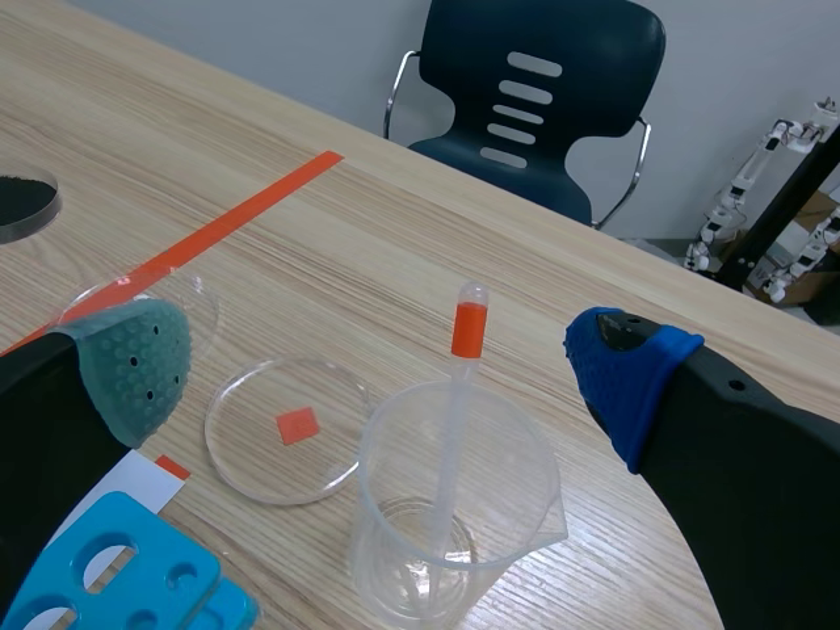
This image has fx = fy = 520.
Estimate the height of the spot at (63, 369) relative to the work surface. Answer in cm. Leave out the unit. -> 19.2
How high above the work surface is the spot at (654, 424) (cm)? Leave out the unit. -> 19.4
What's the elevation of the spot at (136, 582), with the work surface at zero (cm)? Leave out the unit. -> 7.4
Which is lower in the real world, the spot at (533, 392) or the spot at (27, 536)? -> spot at (533, 392)
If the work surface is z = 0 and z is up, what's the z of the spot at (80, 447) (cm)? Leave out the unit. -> 17.8
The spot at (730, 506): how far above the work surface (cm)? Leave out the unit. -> 20.1
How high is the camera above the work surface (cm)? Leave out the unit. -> 26.5
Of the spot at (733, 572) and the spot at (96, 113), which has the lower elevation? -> spot at (96, 113)
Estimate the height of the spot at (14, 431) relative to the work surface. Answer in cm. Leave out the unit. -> 19.1
